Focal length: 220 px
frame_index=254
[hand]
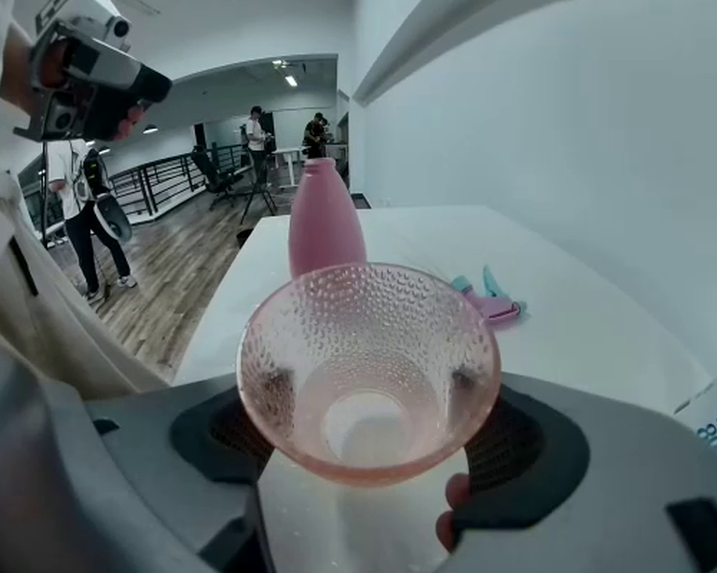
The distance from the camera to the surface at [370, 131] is 222 cm.
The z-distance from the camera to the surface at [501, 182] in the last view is 52 cm.
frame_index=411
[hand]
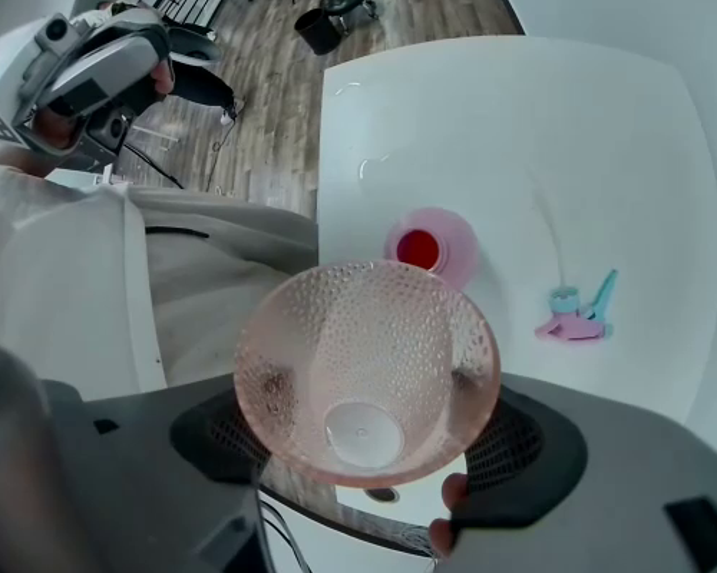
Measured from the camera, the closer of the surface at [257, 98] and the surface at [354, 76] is the surface at [354, 76].
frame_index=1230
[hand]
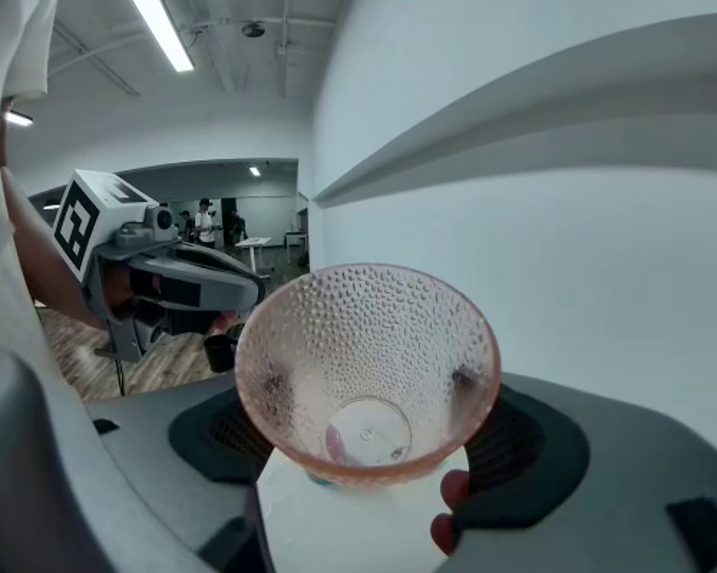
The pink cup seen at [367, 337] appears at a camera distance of 9 cm.
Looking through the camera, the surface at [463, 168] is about 57 cm away.
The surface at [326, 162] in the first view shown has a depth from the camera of 17 cm.
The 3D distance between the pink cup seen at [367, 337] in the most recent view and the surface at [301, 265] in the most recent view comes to 570 cm.
